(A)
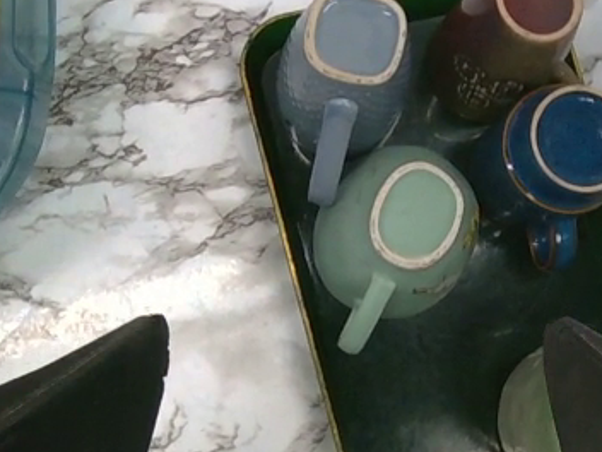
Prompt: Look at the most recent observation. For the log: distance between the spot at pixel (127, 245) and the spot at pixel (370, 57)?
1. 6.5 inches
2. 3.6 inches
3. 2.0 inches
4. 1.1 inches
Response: 1

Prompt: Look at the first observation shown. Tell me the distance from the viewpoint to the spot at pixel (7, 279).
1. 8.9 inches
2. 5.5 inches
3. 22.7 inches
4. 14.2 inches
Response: 4

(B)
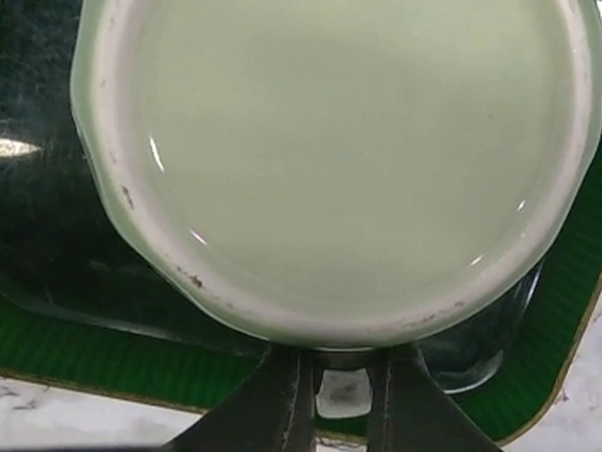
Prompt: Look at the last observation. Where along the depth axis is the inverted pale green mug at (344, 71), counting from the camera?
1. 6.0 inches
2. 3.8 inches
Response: 2

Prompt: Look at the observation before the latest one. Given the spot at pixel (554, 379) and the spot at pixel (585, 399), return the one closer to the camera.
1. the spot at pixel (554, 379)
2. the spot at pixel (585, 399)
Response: 2

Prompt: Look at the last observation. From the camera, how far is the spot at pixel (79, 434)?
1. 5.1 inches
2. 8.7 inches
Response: 2

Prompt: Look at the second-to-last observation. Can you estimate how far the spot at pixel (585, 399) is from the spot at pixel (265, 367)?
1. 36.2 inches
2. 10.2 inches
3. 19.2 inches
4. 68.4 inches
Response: 2

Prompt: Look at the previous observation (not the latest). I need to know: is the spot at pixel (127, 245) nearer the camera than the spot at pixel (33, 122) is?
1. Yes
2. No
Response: 2

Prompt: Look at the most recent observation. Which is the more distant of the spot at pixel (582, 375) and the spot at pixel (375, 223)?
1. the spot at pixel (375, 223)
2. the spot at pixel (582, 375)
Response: 2

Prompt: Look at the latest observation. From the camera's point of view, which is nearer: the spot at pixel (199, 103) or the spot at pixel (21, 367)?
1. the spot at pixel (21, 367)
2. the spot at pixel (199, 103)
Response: 2

